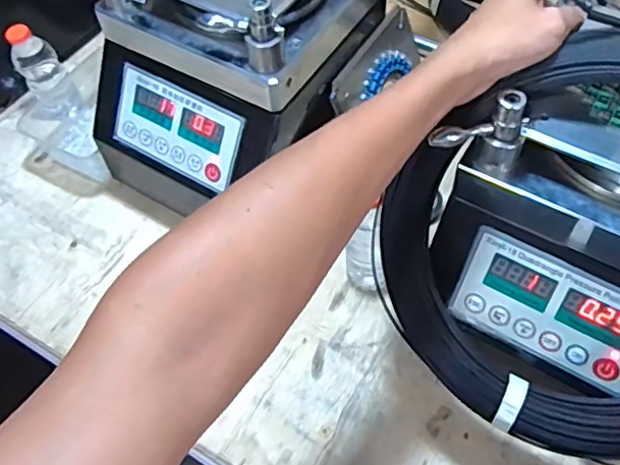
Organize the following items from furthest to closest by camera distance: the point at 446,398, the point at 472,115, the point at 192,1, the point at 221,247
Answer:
the point at 446,398 > the point at 192,1 > the point at 472,115 > the point at 221,247

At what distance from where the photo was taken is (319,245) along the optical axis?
12.21 inches

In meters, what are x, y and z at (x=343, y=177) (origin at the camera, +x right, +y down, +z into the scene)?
(0.019, -0.030, 0.321)

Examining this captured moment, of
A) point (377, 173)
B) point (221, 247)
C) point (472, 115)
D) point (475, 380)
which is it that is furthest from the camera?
point (475, 380)

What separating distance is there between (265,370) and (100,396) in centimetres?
39.9

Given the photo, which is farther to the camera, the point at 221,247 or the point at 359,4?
the point at 359,4

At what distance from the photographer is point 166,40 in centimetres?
57.0

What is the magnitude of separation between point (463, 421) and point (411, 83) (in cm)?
37.1

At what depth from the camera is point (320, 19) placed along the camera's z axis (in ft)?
1.873

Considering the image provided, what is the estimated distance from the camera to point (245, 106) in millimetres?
566

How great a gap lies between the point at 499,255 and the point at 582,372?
4.48 inches

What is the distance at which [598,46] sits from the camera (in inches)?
15.70

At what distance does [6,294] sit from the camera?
2.269 feet

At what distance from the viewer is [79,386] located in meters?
0.244

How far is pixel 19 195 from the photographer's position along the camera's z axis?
2.525 feet

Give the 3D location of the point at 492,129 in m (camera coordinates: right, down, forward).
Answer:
(0.132, -0.075, 0.425)

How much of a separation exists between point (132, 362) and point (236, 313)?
49 mm

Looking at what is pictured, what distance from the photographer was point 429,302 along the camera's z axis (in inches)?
19.44

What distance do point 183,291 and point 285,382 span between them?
38.5cm

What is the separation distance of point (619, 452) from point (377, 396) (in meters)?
0.232

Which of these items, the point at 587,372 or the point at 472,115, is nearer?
the point at 472,115

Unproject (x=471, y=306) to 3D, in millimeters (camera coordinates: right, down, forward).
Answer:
(139, 62, 519)

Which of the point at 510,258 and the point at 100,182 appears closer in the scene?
the point at 510,258
